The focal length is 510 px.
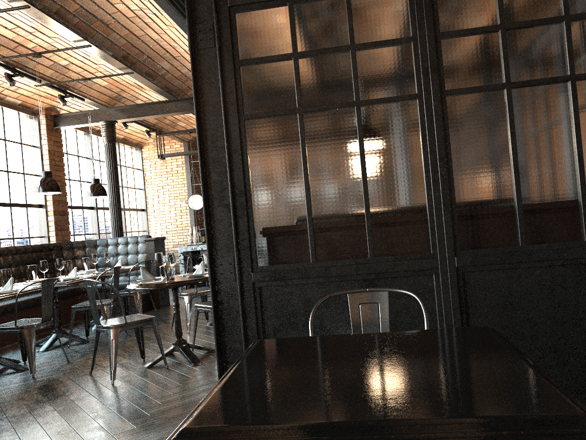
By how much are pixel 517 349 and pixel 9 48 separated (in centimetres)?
674

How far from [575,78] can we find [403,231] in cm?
114

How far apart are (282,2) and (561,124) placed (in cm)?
159

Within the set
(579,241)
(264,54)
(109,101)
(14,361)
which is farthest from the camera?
(109,101)

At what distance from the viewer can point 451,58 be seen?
265 centimetres

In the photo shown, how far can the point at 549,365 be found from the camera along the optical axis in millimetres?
2581

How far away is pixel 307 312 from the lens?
108 inches

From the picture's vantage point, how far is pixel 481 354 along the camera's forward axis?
1376mm

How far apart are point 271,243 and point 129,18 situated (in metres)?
4.35

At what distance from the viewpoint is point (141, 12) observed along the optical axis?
5696 mm

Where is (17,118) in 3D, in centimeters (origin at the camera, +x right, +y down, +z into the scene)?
(-460, -169, 847)

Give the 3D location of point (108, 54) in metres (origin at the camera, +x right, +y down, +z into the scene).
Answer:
(-2.31, -2.07, 6.36)

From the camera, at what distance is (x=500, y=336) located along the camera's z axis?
162cm

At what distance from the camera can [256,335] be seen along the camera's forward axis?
277 centimetres

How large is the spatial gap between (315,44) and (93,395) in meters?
3.01

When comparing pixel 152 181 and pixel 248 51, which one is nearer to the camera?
pixel 248 51

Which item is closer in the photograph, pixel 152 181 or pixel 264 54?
pixel 264 54

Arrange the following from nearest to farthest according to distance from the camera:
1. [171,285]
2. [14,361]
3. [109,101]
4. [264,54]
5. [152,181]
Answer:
[264,54] → [171,285] → [14,361] → [109,101] → [152,181]

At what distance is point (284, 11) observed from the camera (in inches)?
109

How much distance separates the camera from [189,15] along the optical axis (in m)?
2.82

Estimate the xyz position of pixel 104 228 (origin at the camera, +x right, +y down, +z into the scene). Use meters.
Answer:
(-4.08, 0.19, 10.97)

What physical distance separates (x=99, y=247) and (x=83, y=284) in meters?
0.65

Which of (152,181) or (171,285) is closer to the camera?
(171,285)
